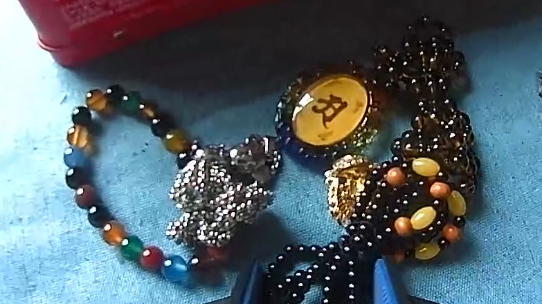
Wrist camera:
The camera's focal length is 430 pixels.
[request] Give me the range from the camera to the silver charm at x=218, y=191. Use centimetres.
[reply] 11.9cm.
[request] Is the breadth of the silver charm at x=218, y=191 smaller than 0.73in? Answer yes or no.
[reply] No.
